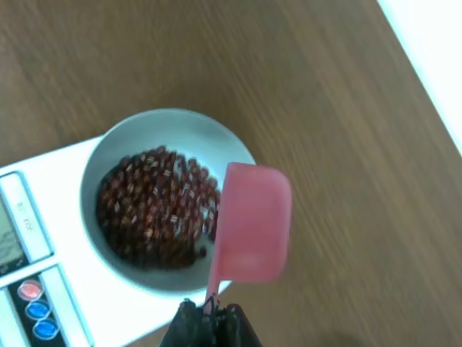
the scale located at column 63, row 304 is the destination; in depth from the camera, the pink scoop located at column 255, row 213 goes farther
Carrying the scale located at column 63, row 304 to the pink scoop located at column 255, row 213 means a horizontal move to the right in the frame.
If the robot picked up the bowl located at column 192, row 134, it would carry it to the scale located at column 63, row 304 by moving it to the left in the frame.
